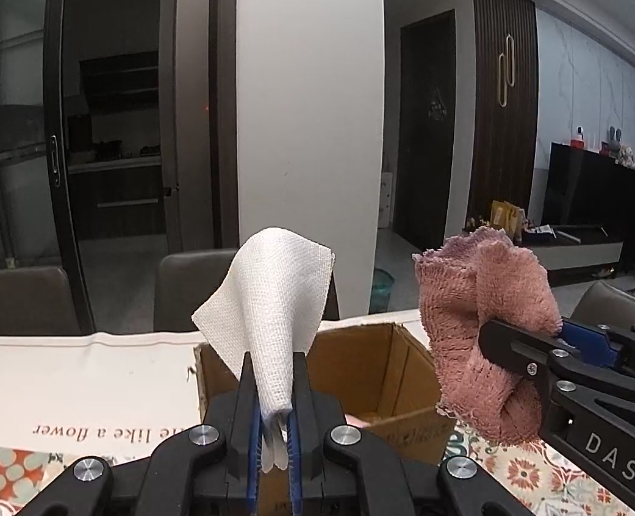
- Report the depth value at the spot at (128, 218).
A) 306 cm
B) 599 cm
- A
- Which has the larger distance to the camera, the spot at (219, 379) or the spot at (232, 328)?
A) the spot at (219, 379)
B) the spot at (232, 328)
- A
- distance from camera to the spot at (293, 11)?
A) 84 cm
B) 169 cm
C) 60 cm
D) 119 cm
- D
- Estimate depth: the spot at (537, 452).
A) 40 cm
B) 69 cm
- A
